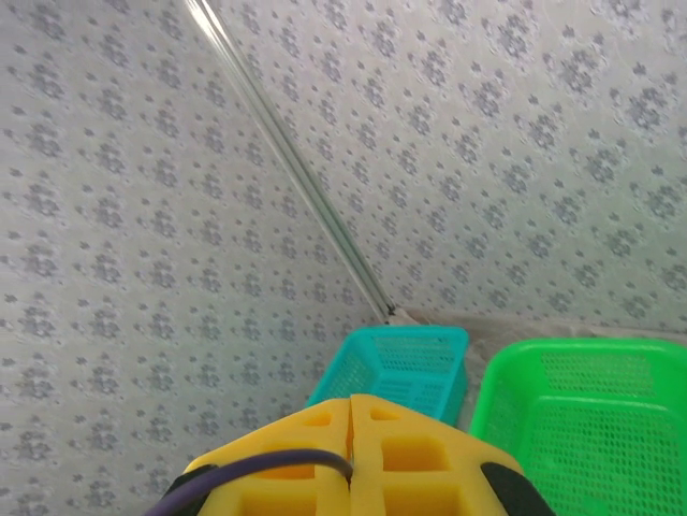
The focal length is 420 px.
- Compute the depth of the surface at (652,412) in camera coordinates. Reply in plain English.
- In camera coordinates, the surface at (652,412) has a depth of 55.1cm.
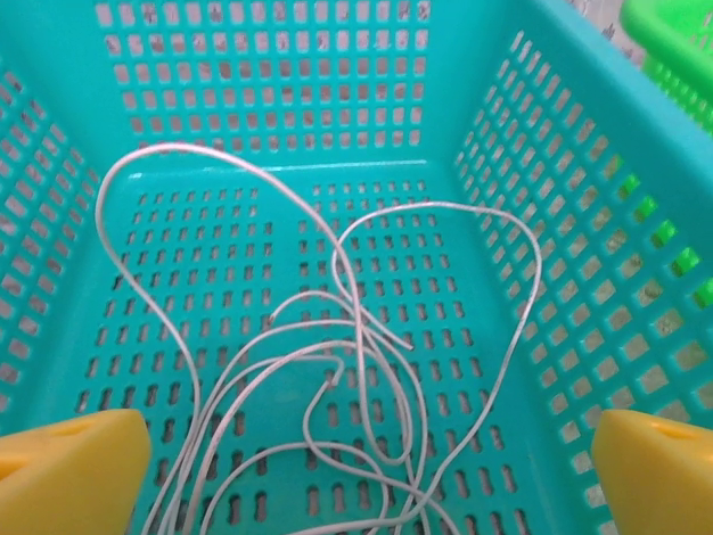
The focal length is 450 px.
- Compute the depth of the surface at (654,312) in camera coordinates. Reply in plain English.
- In camera coordinates, the surface at (654,312) has a depth of 12.5cm.
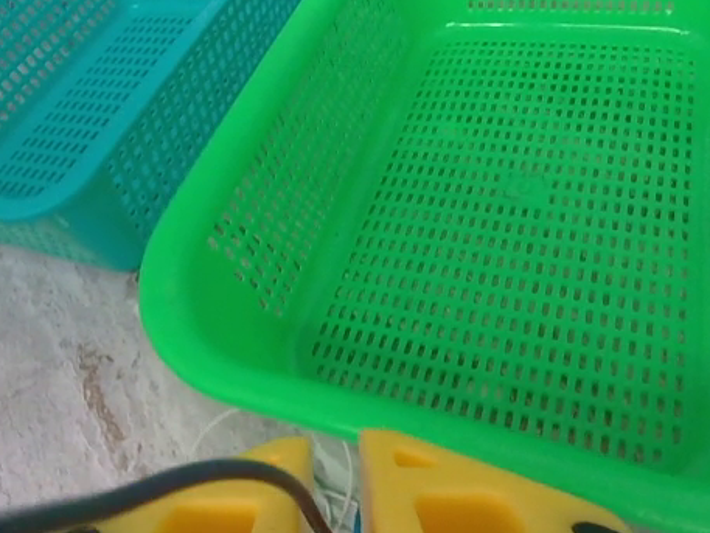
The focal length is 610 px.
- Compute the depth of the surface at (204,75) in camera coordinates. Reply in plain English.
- In camera coordinates, the surface at (204,75) has a depth of 35.7cm.
